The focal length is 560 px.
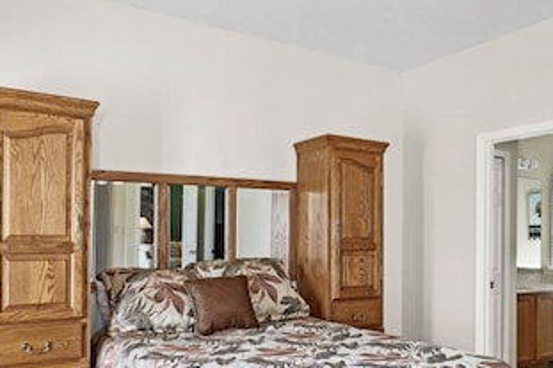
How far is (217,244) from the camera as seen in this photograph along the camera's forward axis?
151 inches

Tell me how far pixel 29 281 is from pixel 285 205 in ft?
6.57

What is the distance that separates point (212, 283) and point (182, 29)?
1.80 m

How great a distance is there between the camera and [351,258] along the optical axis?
3.98 metres

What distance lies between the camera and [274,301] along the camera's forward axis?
137 inches

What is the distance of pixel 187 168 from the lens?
3852 mm

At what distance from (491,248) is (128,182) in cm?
279

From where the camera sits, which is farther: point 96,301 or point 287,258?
point 287,258

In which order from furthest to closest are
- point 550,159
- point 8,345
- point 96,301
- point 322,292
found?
1. point 550,159
2. point 322,292
3. point 96,301
4. point 8,345

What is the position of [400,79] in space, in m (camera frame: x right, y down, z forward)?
(1.10, -0.91, 5.06)

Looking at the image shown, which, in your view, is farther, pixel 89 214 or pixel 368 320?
pixel 368 320

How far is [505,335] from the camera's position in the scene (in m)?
4.57

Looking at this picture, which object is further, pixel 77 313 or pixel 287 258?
pixel 287 258

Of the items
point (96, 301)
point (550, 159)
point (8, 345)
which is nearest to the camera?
point (8, 345)

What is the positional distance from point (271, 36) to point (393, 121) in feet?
4.58

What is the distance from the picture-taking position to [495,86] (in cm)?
426

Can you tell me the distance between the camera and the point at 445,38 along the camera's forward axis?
4.27 metres

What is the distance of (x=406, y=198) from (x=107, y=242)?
265cm

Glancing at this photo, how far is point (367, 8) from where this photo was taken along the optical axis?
376 cm

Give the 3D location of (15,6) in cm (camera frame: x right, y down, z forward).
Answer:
(-152, -103, 337)

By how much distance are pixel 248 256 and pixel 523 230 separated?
345 cm

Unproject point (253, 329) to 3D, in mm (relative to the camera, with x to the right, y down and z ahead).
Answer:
(-132, 839, 3154)

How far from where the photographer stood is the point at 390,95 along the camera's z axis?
4.98 m
